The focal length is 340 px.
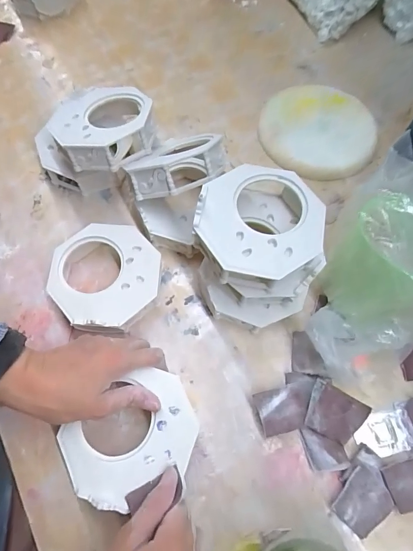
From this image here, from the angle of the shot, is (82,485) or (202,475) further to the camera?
(202,475)

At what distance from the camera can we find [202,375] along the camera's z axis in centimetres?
36.4

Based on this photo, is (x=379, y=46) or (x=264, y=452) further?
(x=379, y=46)

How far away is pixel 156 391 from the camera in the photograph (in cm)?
31.7

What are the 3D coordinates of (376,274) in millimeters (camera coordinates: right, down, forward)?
(152, -1, 304)

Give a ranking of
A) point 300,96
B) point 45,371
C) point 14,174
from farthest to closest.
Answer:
point 300,96 > point 14,174 > point 45,371

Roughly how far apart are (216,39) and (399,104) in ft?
1.044

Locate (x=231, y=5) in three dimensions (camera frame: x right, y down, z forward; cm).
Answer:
(4.5, -47.8, 60.2)

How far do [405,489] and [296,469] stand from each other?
3.83 inches

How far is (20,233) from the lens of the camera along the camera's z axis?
42.6cm

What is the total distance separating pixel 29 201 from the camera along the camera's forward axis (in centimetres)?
43.8

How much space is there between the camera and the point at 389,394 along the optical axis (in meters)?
0.359

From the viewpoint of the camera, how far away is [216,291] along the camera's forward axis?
35.7cm

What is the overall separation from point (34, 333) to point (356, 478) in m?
0.357

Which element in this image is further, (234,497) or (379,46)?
(379,46)

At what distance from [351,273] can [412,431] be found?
0.557ft

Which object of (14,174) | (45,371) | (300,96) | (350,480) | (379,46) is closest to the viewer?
(45,371)

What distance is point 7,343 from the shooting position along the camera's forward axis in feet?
0.890

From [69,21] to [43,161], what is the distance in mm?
329

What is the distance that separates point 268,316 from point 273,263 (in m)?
0.078

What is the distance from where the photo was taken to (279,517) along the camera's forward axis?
0.315m

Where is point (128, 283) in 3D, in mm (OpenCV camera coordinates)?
(-83, 9, 364)

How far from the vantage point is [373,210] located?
307mm
